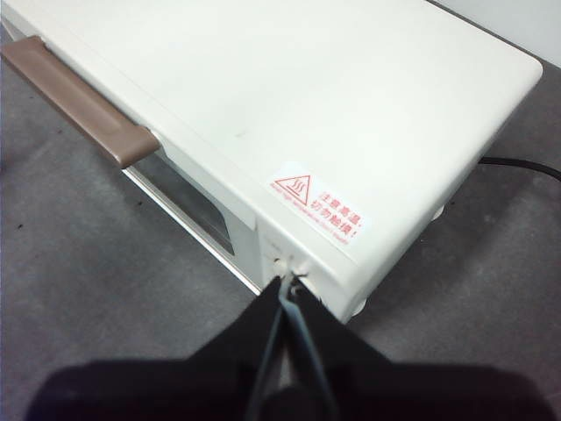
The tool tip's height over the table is ten inches.
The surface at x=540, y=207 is zero inches above the table.
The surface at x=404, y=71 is eight inches above the table.
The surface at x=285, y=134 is eight inches above the table.
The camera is fifteen inches above the table.
